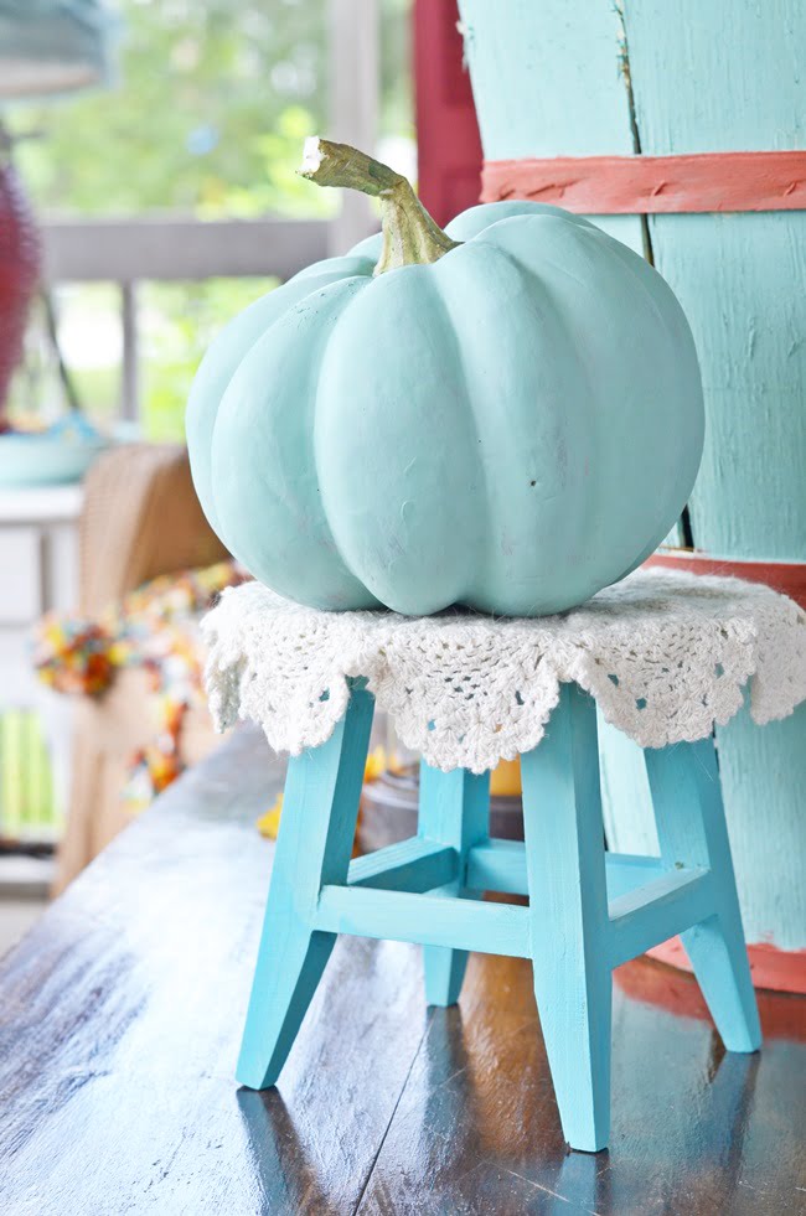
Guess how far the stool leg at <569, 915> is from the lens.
Roughly 89.9 centimeters from the viewpoint.
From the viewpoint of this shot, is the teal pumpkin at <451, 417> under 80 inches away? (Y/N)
Y
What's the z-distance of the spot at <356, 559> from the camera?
91.1 centimeters.
